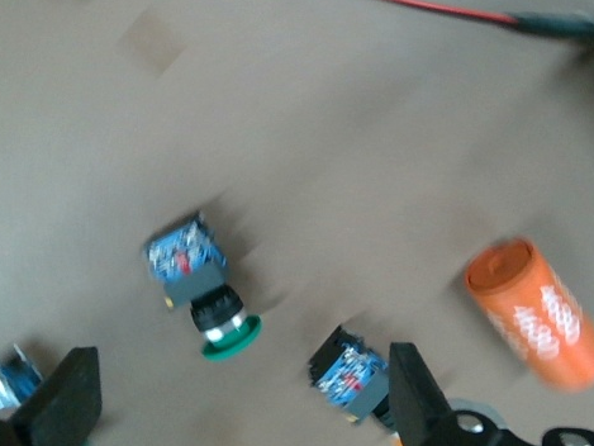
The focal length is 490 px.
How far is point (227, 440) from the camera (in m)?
0.318
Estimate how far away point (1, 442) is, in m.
0.101
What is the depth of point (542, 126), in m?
0.289
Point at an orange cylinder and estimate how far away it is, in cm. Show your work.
Position in the image: (521, 294)
Endpoints: (507, 341), (570, 293)
Apparent span = sqrt((570 - 507)^2 + (341 - 293)^2) = 79 px
True span: about 4.5 cm
Distance from the camera = focal length * true span / apparent span = 490 * 4.5 / 79 = 27.9 cm
